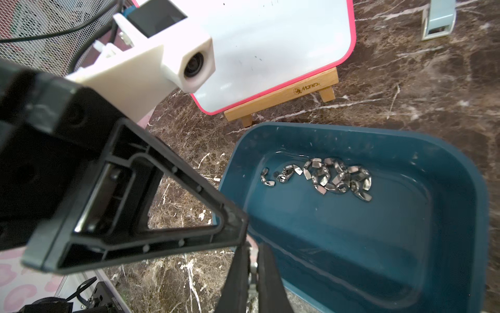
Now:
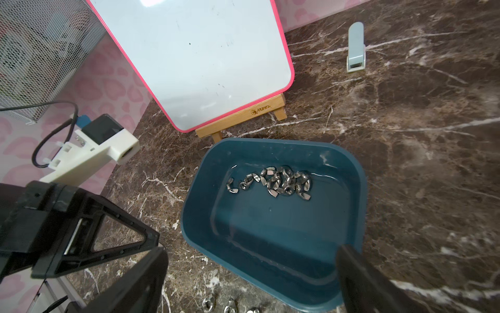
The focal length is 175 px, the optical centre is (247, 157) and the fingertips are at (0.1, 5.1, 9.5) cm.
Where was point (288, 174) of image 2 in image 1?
[341, 168]
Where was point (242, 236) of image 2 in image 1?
[281, 236]
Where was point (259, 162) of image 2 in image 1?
[301, 152]
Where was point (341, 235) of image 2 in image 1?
[419, 248]
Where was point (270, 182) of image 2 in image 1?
[317, 176]
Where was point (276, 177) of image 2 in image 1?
[325, 170]
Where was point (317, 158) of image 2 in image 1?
[387, 150]
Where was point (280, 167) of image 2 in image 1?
[328, 159]
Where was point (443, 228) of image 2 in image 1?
out of view
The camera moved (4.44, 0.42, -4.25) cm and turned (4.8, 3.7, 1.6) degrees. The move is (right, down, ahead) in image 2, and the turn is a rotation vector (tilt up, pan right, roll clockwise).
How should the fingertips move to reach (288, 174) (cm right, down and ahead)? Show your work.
In image 1: (341, 168)
Lens distortion: small
With the camera's turn undone = (341, 168) rotated by (-4.8, -3.7, -1.6) degrees = (328, 180)
Disparity in x = 328 - 288 = 40 px
Pixels from centre = 328 - 247 = 81 px
Depth = (focal length * move right - pixels from centre * move ahead) / disparity = (175 * 4.44 - 81 * (-4.25)) / 40 = (777 - (-344.25)) / 40 = 1121.25 / 40 = 28.0 cm
Right of the camera ≈ 6.4 cm
Down from the camera ≈ 2.6 cm
From the fingertips = (right, down, depth) - fingertips = (6.4, 2.6, 28.0) - (0.1, 5.1, 9.5) = (6.3, -2.5, 18.5) cm
Is that point where the fingertips would close? no
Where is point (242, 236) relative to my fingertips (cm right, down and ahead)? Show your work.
In image 1: (281, 236)
Lens distortion: small
With the camera's turn undone = (281, 236) rotated by (-4.8, -3.7, -1.6) degrees = (273, 253)
Disparity in x = 273 - 242 = 31 px
Pixels from centre = 273 - 247 = 26 px
Depth = (focal length * move right - pixels from centre * move ahead) / disparity = (175 * 4.44 - 26 * (-4.25)) / 31 = (777 - (-110.5)) / 31 = 887.5 / 31 = 28.6 cm
Right of the camera ≈ -1.0 cm
Down from the camera ≈ 12.1 cm
From the fingertips = (right, down, depth) - fingertips = (-1.0, 12.1, 28.6) - (0.1, 5.1, 9.5) = (-1.1, 7.0, 19.1) cm
Is that point where the fingertips would close? no
